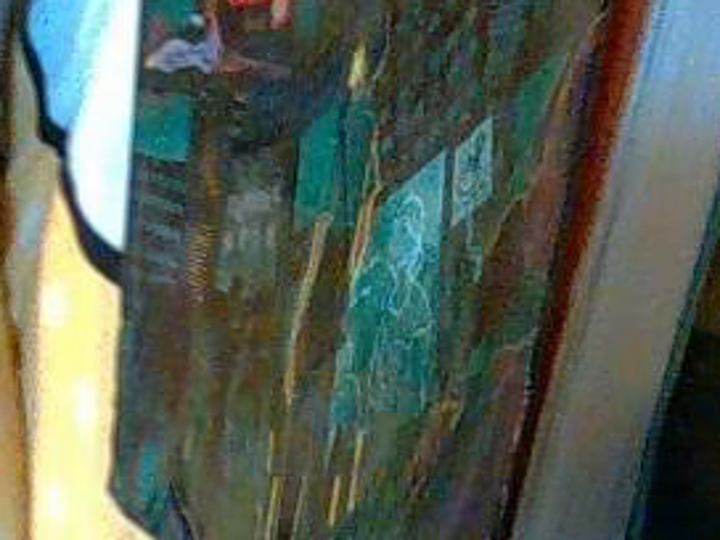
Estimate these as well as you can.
Input: depth of the spot at pixel x=385, y=86
Answer in a sentence.
Output: That's 0.113 meters.
Input: Camera distance of the spot at pixel x=422, y=379? Tell me briefly.
Output: About 0.098 meters.
Input: camera to the spot at pixel x=419, y=427 longer than camera to the spot at pixel x=48, y=27? Yes or no?
Output: no
Input: Depth check: is the spot at pixel x=260, y=472 in front of the spot at pixel x=578, y=332 from the camera's point of view? Yes or no?
Output: no
Input: What's the z-distance of the spot at pixel x=604, y=199 from the camera? Answer in a sentence.
Output: It's about 0.079 meters away.
